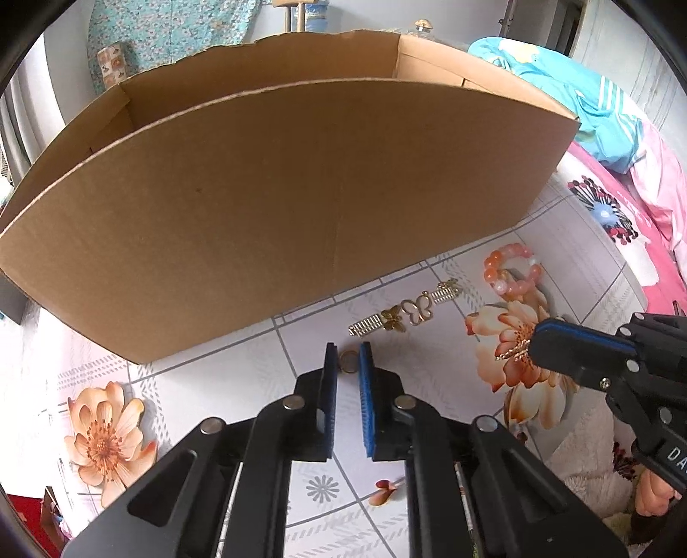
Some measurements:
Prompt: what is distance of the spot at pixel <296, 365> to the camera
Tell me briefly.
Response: Measured from the camera, the spot at pixel <296, 365> is 0.129 m away.

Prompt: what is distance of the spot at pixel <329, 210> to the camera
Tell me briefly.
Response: Measured from the camera, the spot at pixel <329, 210> is 0.087 m away.

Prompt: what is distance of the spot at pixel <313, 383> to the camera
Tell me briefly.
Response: Measured from the camera, the spot at pixel <313, 383> is 0.094 m away.

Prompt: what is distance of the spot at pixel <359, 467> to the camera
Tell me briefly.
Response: Measured from the camera, the spot at pixel <359, 467> is 0.106 m away.

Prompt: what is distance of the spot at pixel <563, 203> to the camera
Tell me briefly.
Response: Measured from the camera, the spot at pixel <563, 203> is 0.199 m away.

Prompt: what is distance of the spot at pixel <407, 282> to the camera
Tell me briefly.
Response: Measured from the camera, the spot at pixel <407, 282> is 0.157 m away.

